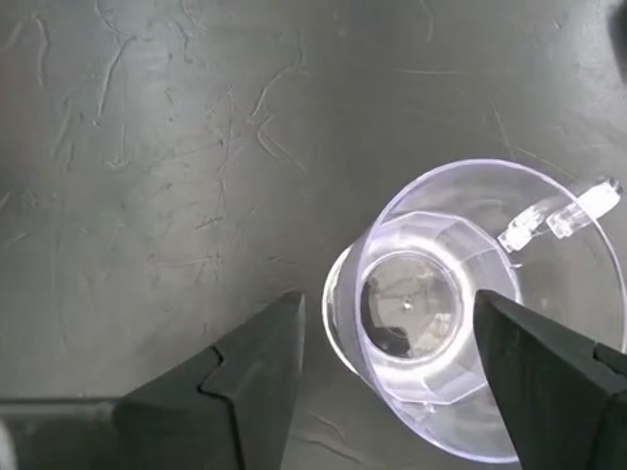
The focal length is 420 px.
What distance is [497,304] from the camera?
3.57 inches

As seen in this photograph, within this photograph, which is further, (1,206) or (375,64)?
(375,64)

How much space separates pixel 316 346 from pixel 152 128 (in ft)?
0.362

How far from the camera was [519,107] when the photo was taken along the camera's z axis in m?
0.203

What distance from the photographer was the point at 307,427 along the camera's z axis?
167 millimetres

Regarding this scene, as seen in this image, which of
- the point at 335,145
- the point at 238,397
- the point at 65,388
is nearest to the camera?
the point at 238,397

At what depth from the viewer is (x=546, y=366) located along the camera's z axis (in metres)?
0.069

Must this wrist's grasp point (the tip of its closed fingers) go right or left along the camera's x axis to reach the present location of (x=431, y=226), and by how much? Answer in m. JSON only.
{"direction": "right", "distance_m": 0.026}

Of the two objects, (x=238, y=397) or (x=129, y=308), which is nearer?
(x=238, y=397)

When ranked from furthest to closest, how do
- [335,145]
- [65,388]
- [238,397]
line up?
[335,145], [65,388], [238,397]

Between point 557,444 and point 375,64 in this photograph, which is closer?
point 557,444

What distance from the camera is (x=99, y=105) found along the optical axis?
17.6 centimetres

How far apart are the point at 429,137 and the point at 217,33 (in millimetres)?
104

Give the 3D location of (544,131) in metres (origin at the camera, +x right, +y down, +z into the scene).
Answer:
(0.116, -0.053, 0.203)

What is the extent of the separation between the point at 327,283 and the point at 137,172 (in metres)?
0.087

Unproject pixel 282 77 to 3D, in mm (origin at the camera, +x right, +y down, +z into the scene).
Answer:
(-13, -69, 188)

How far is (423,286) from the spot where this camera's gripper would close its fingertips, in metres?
0.072

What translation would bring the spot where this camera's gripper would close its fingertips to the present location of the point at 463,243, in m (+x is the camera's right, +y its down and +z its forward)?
(0.040, -0.017, 0.057)

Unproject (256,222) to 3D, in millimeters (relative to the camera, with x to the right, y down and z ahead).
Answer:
(-23, -5, 177)

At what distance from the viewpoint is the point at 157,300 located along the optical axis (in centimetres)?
16.7

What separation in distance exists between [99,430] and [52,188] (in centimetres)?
15.8

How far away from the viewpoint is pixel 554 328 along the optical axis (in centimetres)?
7.7

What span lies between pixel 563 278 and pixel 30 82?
0.243 m

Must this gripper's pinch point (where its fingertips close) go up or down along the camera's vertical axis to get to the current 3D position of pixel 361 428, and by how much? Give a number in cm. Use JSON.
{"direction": "down", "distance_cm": 5.9}

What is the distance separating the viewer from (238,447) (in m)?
0.062

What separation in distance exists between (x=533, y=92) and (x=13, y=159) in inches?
9.11

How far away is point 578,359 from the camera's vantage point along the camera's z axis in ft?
0.210
